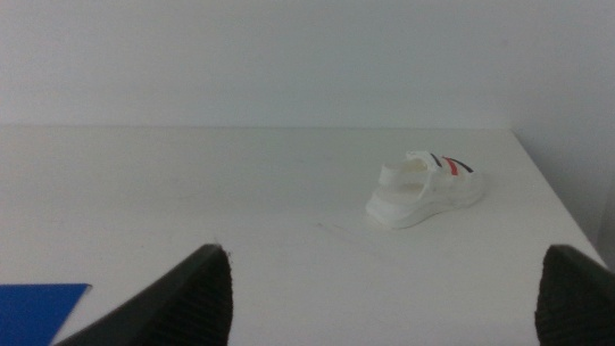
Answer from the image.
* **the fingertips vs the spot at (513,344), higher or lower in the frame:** higher
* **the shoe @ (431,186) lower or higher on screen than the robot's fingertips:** higher
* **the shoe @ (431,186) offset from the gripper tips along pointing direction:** 31.7 centimetres
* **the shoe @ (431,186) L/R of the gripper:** right
